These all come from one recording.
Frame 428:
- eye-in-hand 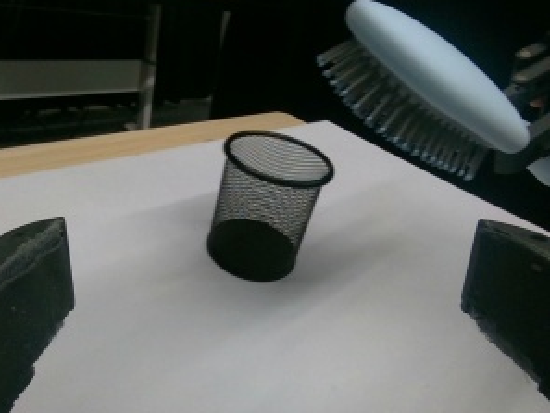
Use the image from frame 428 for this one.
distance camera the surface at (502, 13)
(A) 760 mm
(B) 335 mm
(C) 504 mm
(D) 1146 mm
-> D
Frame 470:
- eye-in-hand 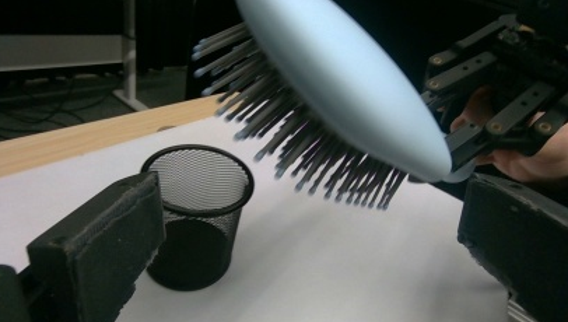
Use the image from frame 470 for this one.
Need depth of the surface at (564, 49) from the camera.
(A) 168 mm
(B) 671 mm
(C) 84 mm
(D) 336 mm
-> A
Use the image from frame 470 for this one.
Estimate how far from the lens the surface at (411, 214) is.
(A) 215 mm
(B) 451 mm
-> B
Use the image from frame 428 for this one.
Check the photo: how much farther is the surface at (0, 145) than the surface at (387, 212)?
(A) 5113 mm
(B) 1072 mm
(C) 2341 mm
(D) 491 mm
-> B
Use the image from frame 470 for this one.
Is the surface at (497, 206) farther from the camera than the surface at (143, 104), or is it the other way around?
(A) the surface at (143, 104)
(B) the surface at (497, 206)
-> A
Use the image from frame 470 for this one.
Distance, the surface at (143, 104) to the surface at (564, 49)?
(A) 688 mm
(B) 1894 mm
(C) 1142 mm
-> B
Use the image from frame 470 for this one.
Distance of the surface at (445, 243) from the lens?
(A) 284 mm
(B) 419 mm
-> B
